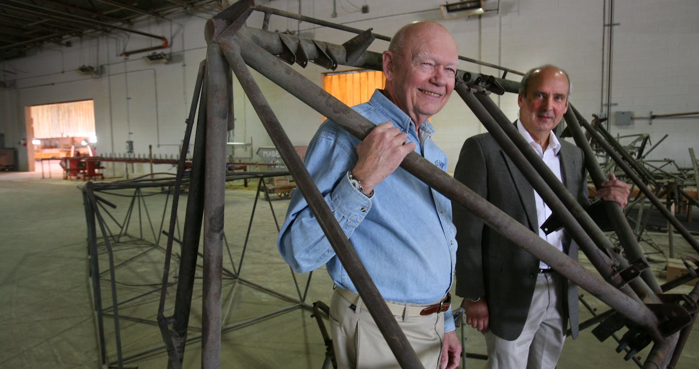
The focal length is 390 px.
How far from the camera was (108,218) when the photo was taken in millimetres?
7844

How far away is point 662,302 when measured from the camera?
131 centimetres

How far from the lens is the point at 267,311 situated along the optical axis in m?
3.66

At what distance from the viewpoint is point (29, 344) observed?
10.0ft

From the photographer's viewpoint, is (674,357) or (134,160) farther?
(134,160)

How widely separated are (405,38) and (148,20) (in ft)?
51.0

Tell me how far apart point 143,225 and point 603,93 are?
921 centimetres

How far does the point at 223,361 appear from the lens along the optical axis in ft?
9.24

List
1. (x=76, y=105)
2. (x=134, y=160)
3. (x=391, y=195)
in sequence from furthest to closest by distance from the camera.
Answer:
(x=76, y=105) > (x=134, y=160) > (x=391, y=195)

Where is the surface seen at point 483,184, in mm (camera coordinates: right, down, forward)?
(592, -2, 1702)

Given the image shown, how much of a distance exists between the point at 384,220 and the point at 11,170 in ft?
79.3

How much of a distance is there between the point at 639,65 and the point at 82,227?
1070 centimetres

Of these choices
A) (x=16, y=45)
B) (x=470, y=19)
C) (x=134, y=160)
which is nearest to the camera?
(x=470, y=19)

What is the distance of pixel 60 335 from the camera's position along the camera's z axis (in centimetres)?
320

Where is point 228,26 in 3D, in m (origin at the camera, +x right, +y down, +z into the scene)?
(-0.31, -0.40, 0.98)

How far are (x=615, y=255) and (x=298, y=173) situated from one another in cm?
114

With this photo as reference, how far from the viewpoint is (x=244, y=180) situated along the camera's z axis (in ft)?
39.2

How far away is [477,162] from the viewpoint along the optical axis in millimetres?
1710

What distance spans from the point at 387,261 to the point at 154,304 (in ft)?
11.5

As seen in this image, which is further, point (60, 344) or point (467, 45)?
point (467, 45)

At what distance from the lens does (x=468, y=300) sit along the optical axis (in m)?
1.80

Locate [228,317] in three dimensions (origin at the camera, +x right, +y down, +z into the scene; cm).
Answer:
(-110, 122, 353)

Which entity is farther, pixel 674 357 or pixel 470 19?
pixel 470 19
